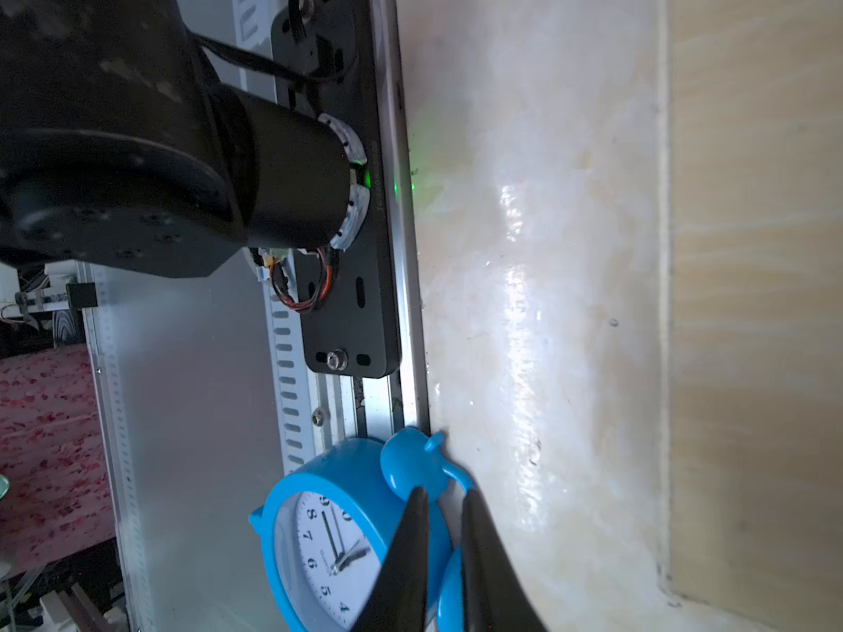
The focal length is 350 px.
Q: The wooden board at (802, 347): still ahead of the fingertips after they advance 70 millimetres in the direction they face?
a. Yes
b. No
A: b
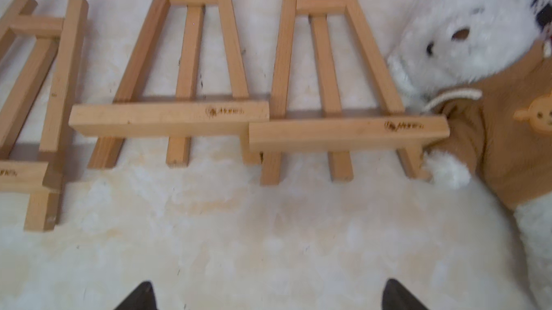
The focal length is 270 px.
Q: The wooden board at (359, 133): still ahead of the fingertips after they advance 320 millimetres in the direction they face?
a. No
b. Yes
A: a
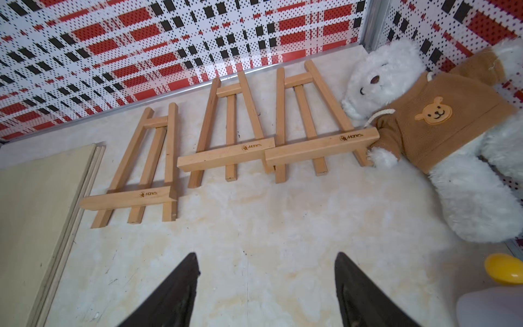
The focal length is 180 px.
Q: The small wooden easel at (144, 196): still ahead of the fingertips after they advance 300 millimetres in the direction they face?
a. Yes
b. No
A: b
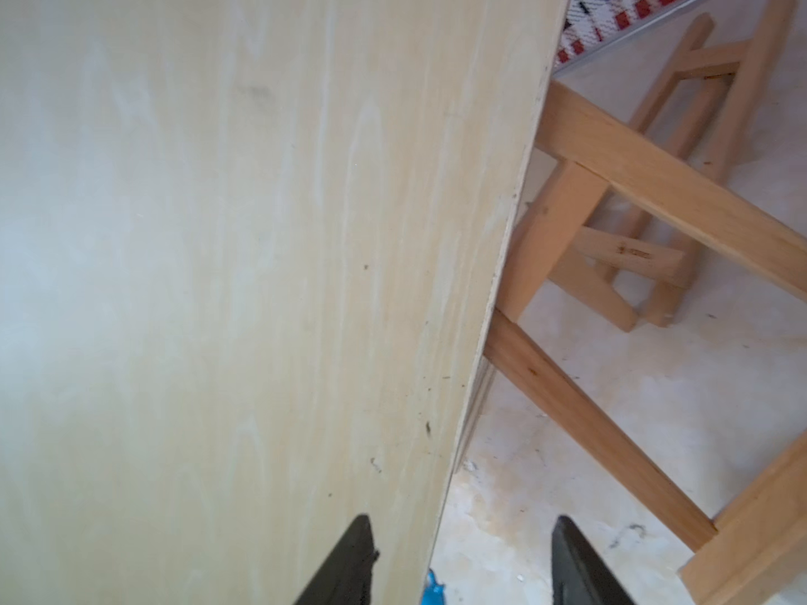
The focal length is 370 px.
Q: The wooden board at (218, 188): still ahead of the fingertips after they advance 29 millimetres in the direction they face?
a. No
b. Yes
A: b
